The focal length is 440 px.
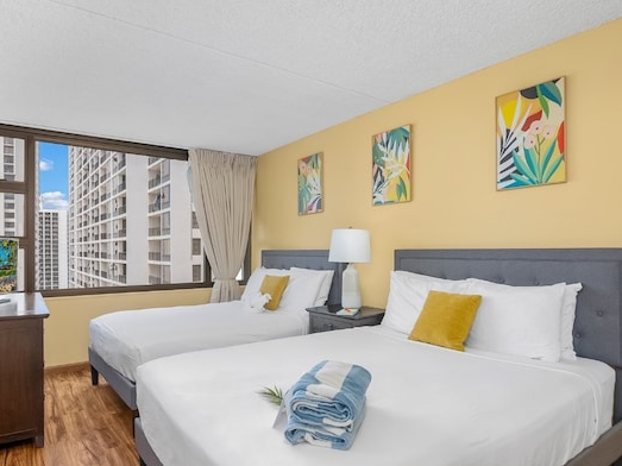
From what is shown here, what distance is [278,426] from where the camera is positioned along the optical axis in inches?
58.8

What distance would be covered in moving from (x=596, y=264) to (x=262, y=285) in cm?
275

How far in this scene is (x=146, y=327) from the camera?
10.9 ft

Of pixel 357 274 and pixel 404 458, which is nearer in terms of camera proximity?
pixel 404 458

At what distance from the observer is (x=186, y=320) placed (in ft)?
11.8

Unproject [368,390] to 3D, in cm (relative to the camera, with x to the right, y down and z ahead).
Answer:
(24, 65, 183)

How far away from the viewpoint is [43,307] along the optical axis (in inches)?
120

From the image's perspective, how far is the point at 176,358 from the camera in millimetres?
2336

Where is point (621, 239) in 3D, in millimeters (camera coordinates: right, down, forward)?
(1645, 34, 2331)

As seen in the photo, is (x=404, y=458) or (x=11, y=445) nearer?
(x=404, y=458)

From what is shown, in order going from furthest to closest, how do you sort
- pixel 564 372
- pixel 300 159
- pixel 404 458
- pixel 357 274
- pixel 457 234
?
pixel 300 159, pixel 357 274, pixel 457 234, pixel 564 372, pixel 404 458

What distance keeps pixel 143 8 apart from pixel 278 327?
2.44m

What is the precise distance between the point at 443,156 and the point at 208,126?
7.46ft

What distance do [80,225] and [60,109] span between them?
5.52 ft

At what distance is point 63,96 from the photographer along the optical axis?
335 centimetres

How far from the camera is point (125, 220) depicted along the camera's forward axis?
5569 mm

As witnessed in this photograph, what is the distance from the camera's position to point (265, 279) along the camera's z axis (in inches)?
167

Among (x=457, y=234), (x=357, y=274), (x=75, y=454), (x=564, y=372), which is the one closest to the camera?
(x=564, y=372)

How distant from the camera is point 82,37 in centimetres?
242

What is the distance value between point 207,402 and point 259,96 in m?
2.46

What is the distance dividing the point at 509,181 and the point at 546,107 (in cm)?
48

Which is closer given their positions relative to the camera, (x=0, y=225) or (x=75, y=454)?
(x=75, y=454)

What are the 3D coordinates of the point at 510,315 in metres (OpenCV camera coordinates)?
(1.10, 0.46, 2.43)
